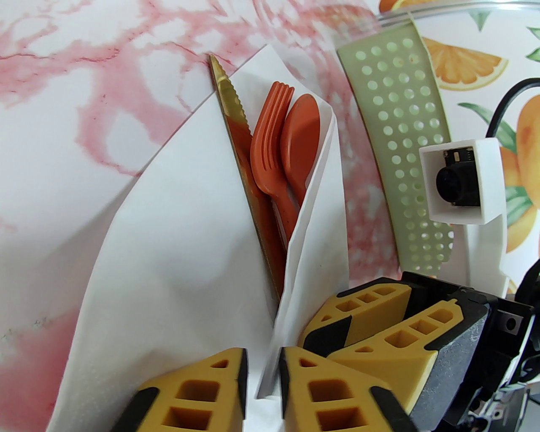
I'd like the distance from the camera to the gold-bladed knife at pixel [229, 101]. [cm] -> about 11.0cm
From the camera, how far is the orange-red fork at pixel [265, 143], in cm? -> about 11.6cm
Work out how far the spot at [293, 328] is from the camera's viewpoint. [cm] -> about 10.7cm
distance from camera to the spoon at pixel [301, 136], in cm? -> about 12.3cm
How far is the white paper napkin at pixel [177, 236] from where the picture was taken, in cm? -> about 8.8cm
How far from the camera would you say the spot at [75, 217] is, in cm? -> about 6.3cm
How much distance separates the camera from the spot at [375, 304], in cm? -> about 11.8cm
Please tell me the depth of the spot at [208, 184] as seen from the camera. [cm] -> about 10.0cm
